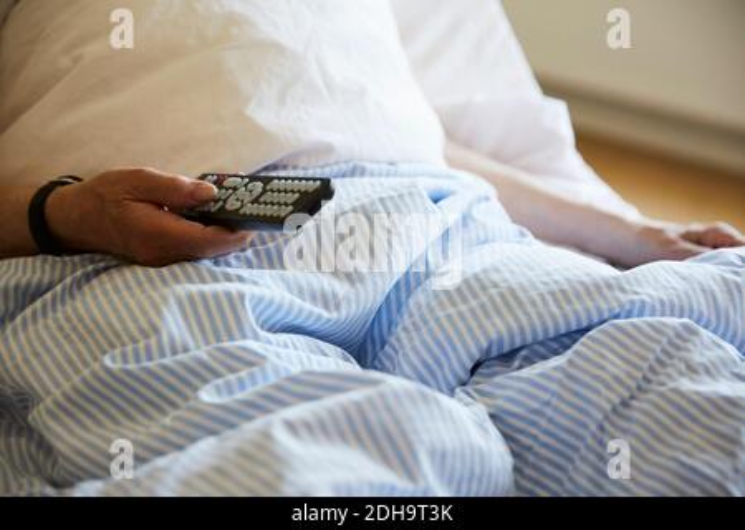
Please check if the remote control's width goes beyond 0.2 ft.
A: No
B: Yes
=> A: No
